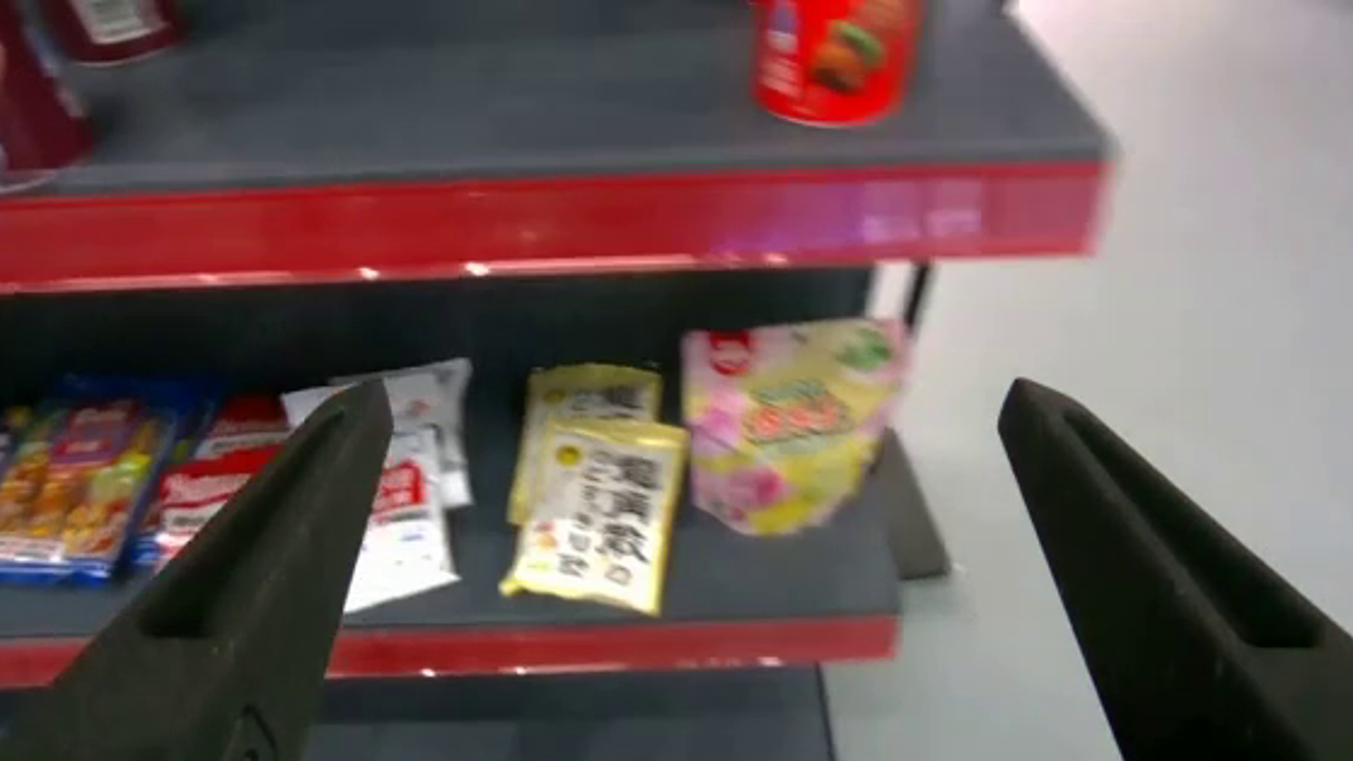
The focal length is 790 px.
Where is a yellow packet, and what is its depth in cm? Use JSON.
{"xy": [593, 552], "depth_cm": 68.0}
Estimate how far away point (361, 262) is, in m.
0.352
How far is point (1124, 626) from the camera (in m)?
0.095
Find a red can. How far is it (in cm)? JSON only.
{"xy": [834, 44], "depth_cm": 32.6}
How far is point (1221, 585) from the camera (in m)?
0.088
